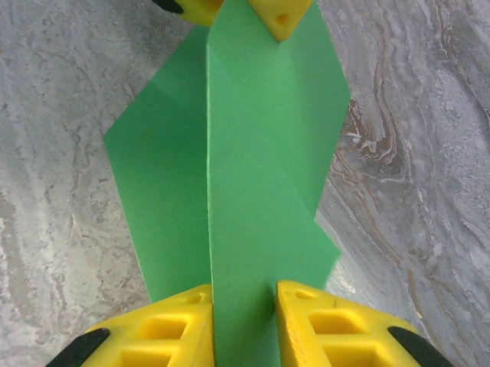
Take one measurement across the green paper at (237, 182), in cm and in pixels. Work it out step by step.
Physical size ≈ 9.5 cm
Endpoints: (114, 174), (321, 189)
Size in the image = sqrt((321 - 114)^2 + (189 - 174)^2) = 208 px
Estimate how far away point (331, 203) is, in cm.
15.1
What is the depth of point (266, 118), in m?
0.104
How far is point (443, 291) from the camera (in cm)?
15.9
